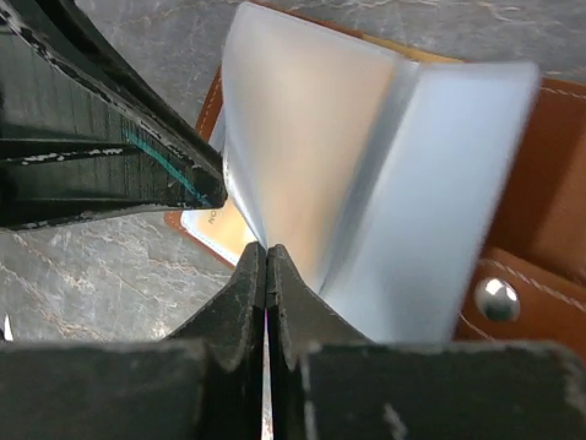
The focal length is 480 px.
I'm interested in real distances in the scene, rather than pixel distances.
Point <361, 37> and point <254, 337> are 13 cm apart.
Point <119, 333> and point <416, 112> are 19 cm apart.
Point <159, 311> and point <191, 276> are 3 cm apart.
